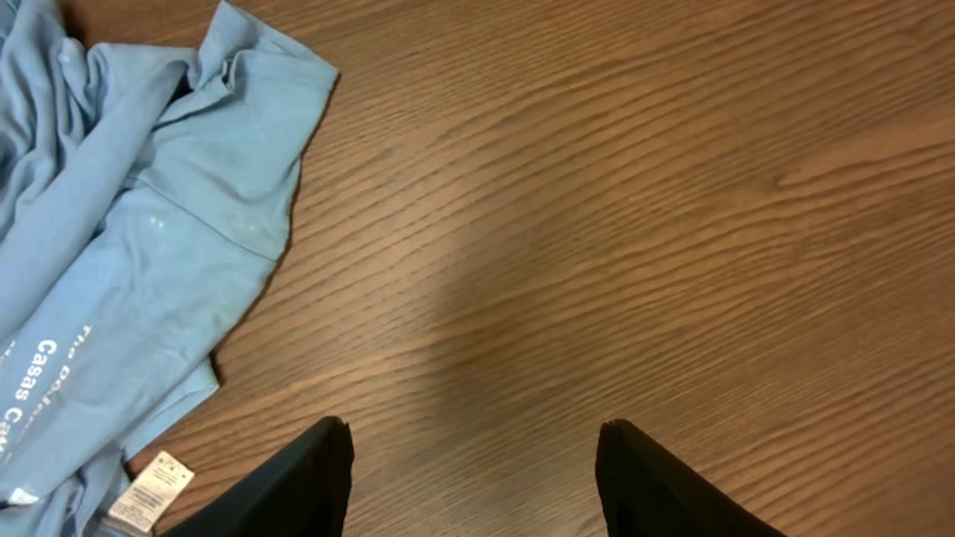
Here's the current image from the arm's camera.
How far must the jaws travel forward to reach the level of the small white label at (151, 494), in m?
Approximately 0.148 m.
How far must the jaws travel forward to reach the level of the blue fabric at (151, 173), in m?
Approximately 0.223 m.
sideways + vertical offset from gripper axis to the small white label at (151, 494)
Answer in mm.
Left: 209 mm / down: 192 mm.
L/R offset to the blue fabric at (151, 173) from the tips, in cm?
Left: 20.2 cm.
